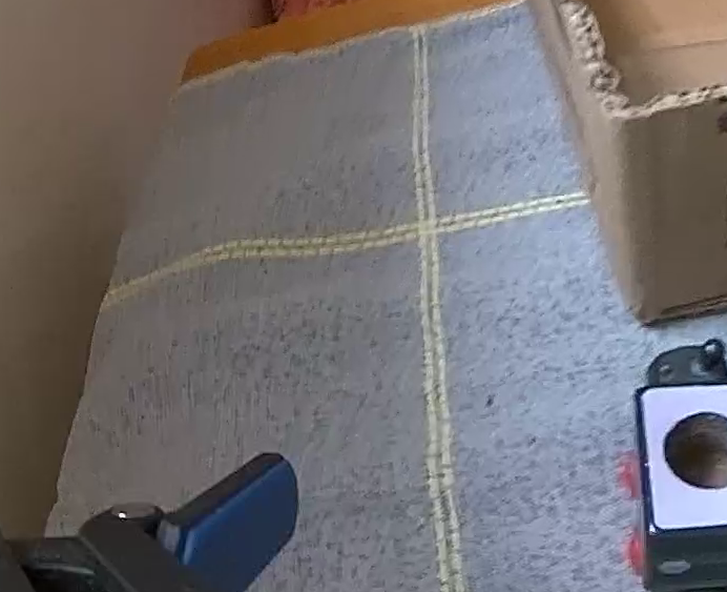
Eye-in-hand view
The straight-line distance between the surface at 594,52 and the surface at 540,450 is 0.106 metres.
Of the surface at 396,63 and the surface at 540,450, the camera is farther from the surface at 396,63.
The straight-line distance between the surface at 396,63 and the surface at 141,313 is 0.165 metres.
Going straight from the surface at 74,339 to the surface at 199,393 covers 0.171 metres.
